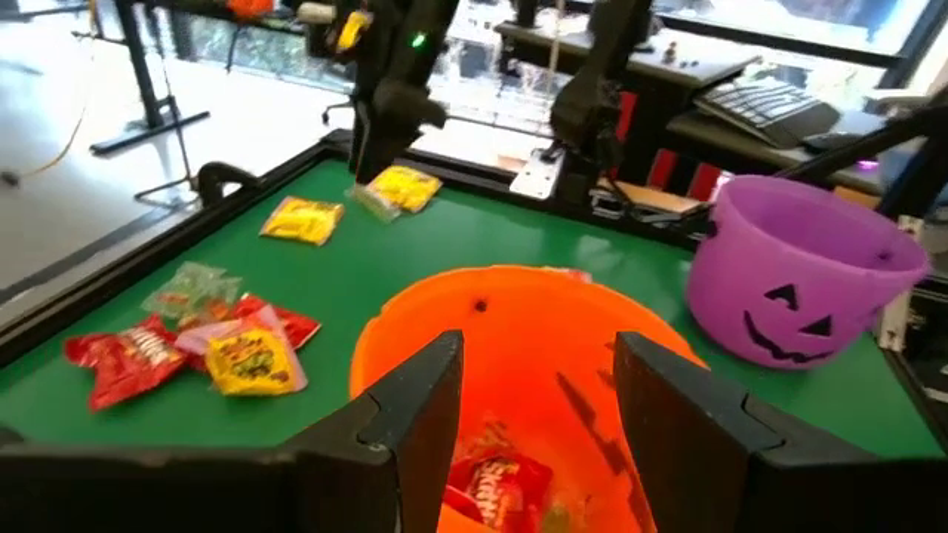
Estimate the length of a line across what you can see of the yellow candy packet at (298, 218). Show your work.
Physical span: about 7.7 cm
Edges: (271, 214), (336, 225)
Span in the image = sqrt((336 - 271)^2 + (225 - 214)^2) = 66 px
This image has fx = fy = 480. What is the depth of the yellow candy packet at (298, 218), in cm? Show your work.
Distance = focal length * physical span / span in the image = 480 * 7.7 / 66 = 56.0 cm
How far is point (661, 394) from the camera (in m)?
0.079
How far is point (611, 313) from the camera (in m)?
0.286
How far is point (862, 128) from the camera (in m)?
0.992
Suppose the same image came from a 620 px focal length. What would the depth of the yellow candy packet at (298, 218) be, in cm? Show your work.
Distance = focal length * physical span / span in the image = 620 * 7.7 / 66 = 72.3 cm
